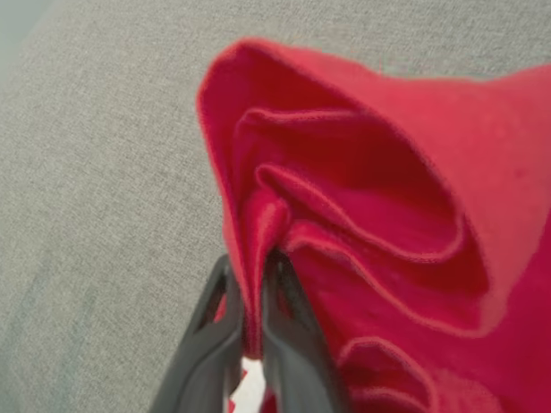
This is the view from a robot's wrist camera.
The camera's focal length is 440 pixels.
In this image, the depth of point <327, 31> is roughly 9.0 in.
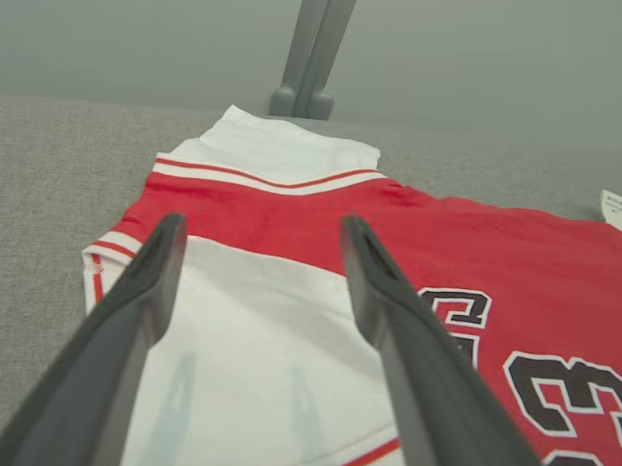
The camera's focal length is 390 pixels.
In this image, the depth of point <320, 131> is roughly 13.8 in.
